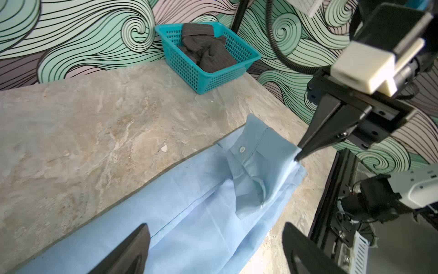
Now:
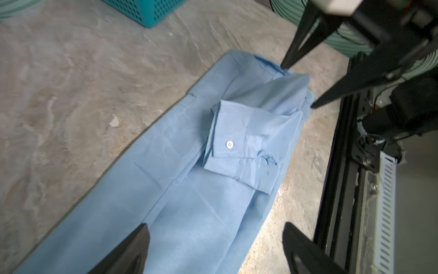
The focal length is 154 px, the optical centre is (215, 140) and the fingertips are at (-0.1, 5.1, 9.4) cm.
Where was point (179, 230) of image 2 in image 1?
[192, 237]
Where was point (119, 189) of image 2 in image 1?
[159, 195]
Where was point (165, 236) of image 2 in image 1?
[182, 239]
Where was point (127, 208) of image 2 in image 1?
[162, 209]
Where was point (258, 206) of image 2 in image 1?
[252, 239]
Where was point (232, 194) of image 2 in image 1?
[235, 223]
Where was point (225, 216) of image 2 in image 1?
[227, 237]
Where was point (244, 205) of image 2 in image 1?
[242, 235]
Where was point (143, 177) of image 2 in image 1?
[177, 192]
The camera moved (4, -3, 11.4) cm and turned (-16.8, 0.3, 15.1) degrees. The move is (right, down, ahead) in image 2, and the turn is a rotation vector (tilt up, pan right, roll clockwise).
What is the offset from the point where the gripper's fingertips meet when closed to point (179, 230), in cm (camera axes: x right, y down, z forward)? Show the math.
Same point in image 1: (192, 237)
Lens distortion: small
With the camera's turn undone = (192, 237) rotated by (16.8, -0.3, -15.1) degrees = (211, 185)
Parallax in y = 185 − 230 = -45 px
Pixels from centre = 185 − 140 = 45 px
Depth = (focal length × move down − pixels from centre × move ahead) ÷ parallax = (154 × (-3) − 45 × 11.4) ÷ (-45) = (-462 − 513) ÷ (-45) = -975 ÷ (-45) = 21.7 cm
Right of the camera ≈ -5.1 cm
Down from the camera ≈ 11.9 cm
From the fingertips = (right, down, depth) − fingertips = (-5.1, 11.9, 21.7) − (-0.1, 5.1, 9.4) = (-5.0, 6.8, 12.3) cm
Between the fingers? no
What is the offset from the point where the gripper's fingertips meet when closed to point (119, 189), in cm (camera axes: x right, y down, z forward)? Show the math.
Same point in image 1: (159, 195)
Lens distortion: small
With the camera's turn undone = (159, 195) rotated by (16.8, -0.3, -15.1) degrees = (171, 160)
Parallax in x = 171 − 119 = 52 px
Pixels from centre = 171 − 215 = -44 px
Depth = (focal length × move right − pixels from centre × move ahead) ÷ parallax = (154 × 4 − (-44) × 11.4) ÷ 52 = (616 − (-501.6)) ÷ 52 = 1117.6 ÷ 52 = 21.5 cm
Right of the camera ≈ -13.5 cm
Down from the camera ≈ 6.4 cm
From the fingertips = (right, down, depth) − fingertips = (-13.5, 6.4, 21.5) − (-0.1, 5.1, 9.4) = (-13.4, 1.3, 12.1) cm
Between the fingers? no
